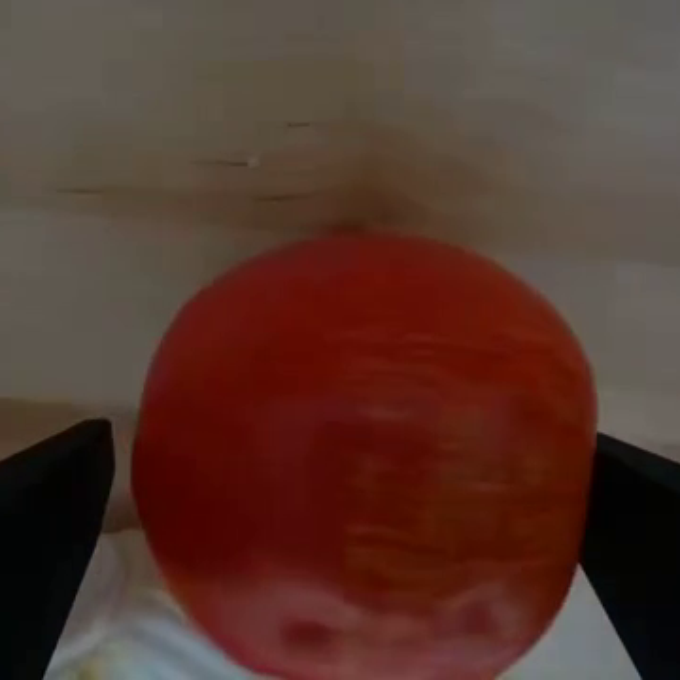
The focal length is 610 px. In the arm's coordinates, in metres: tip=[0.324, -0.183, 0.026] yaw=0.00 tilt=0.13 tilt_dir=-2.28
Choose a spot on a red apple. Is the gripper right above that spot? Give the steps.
Red apple: at (369, 454)
Spot straight below the gripper: (343, 452)
Gap right in the image ≈ 0.003 m
Gap up in the image ≈ 0.022 m
Image right, in the arm's axes = (cos(yaw), sin(yaw)) = (cos(0.00), sin(0.00)) = (1.000, 0.000)
Image up, in the arm's axes = (-sin(yaw), cos(yaw)) = (0.000, 1.000)
Move = gap right × image right + gap up × image up = 0.003 × (1.000, 0.000) + 0.022 × (0.000, 1.000) = (0.003, 0.022) m
Goal = tip + move = (0.324, -0.183) + (0.003, 0.022) = (0.327, -0.161) m
Length of the move = √(0.003² + 0.022²) = 0.022 m
Lined up (within 0.02 m)? 0.022 ≥ 0.02, so no
